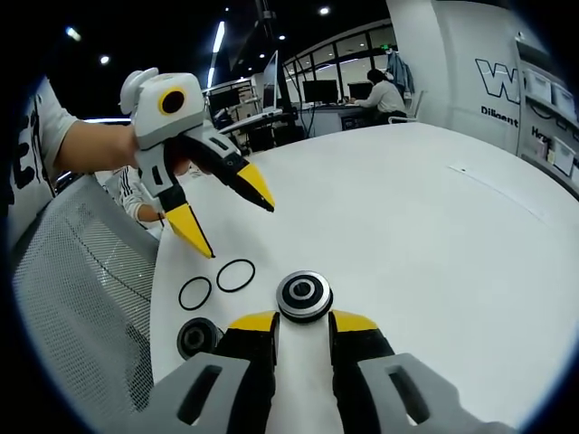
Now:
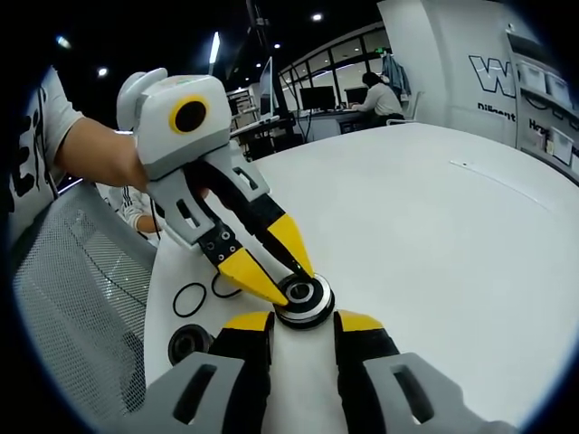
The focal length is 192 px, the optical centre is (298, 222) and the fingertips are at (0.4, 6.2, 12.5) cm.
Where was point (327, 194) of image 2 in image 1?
[327, 193]
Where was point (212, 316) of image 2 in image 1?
[218, 309]
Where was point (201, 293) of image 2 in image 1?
[206, 287]
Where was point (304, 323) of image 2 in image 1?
[305, 318]
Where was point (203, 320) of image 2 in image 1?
[209, 313]
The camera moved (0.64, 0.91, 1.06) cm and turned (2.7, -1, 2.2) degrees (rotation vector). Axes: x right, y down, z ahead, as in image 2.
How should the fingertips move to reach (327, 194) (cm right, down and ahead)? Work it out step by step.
Match in image 1: (327, 193)
Lens distortion: small
Without the rotation = (327, 193) rotated by (-2.7, 1, -2.2) degrees = (329, 201)
Parallax in y = 201 − 194 = 7 px, too small to triangulate
Estimated depth ≈ 27.6 cm
Right of the camera ≈ 4.4 cm
Down from the camera ≈ -4.0 cm
From the fingertips = (right, down, depth) − fingertips = (4.4, -4.0, 27.6) − (0.4, 6.2, 12.5) = (4.0, -10.2, 15.1) cm
Between the fingers? no
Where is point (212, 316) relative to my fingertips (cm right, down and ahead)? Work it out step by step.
Match in image 1: (218, 309)
Lens distortion: too large to triangulate
Estimated depth ≈ 13.9 cm
Right of the camera ≈ -7.4 cm
Down from the camera ≈ 8.1 cm
From the fingertips = (right, down, depth) − fingertips = (-7.4, 8.1, 13.9) − (0.4, 6.2, 12.5) = (-7.8, 1.9, 1.4) cm
Between the fingers? no
